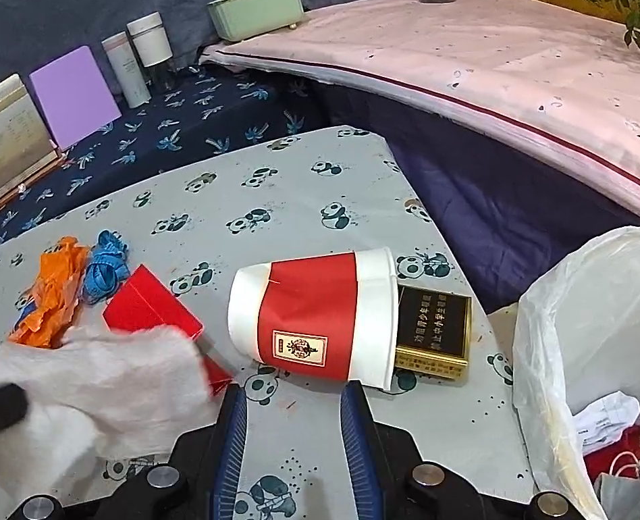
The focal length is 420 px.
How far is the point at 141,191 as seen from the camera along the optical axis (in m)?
0.444

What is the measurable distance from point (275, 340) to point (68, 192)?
1.892 ft

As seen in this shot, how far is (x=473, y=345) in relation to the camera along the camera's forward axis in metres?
0.215

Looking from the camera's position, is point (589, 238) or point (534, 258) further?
point (534, 258)

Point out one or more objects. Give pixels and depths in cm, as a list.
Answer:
- panda-print worktop (290,178): 38.7 cm

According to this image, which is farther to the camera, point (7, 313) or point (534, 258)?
point (534, 258)

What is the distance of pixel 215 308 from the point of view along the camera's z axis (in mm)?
276

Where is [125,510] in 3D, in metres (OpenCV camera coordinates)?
(-0.035, 0.045, 0.060)

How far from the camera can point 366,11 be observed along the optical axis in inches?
33.84

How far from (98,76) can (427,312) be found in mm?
940

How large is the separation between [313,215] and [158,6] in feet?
2.738

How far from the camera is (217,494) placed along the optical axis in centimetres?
7.1

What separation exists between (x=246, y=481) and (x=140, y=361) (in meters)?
0.078

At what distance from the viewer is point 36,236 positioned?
1.468 feet

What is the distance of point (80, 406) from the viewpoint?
16.2cm

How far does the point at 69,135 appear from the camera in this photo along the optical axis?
792mm

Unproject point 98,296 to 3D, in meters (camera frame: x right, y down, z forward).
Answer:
(-0.183, 0.027, 0.311)

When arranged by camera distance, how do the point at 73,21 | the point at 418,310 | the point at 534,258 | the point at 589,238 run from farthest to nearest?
the point at 73,21 → the point at 534,258 → the point at 589,238 → the point at 418,310
